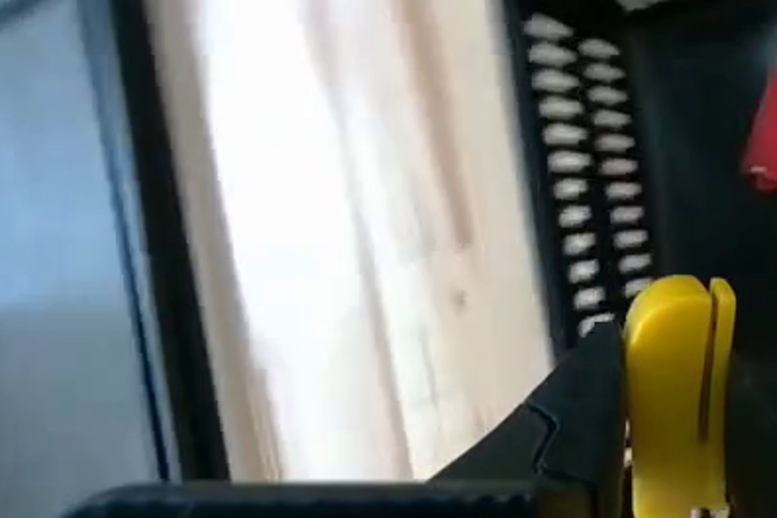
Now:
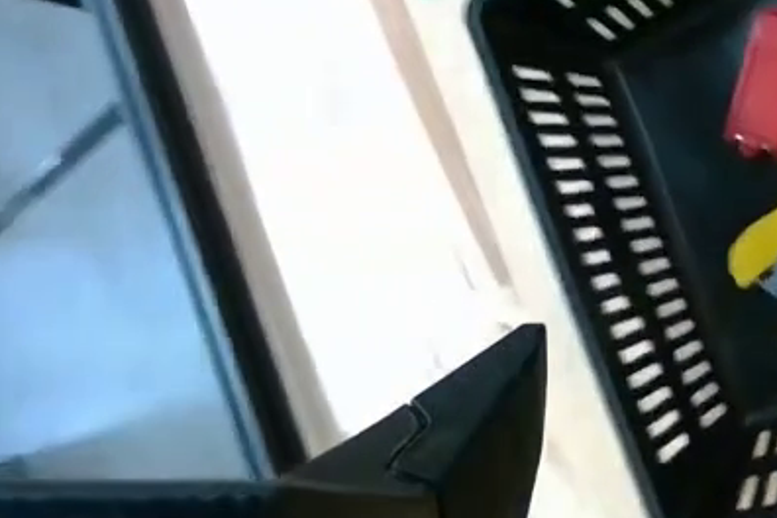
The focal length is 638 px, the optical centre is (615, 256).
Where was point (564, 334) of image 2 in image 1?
[521, 313]
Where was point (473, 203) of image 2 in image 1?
[451, 154]
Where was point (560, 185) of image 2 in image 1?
[557, 154]
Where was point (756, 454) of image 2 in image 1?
hidden
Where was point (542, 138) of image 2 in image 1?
[549, 100]
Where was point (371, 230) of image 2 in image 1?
[333, 160]
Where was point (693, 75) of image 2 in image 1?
[716, 68]
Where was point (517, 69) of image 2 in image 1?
[535, 18]
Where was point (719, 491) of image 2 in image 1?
out of view
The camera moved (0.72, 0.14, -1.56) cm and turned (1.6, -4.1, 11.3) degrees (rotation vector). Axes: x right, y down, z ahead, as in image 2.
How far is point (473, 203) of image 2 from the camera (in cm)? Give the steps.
In image 1: (451, 154)
Lens distortion: small
With the camera's turn undone = (451, 154) rotated by (-1.6, 4.1, -11.3) degrees = (484, 203)
Parallax in x = 484 - 473 = 11 px
Pixels from centre = 484 - 615 = -131 px
Depth = (focal length · move right - pixels from centre · move ahead) / parallax = (638 · 0.72 - (-131) · (-1.56)) / 11 = (459.36 - 204.36) / 11 = 255 / 11 = 23.2 cm
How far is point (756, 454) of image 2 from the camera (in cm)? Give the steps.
In image 1: hidden, so can't triangulate
Depth ≈ 17.8 cm
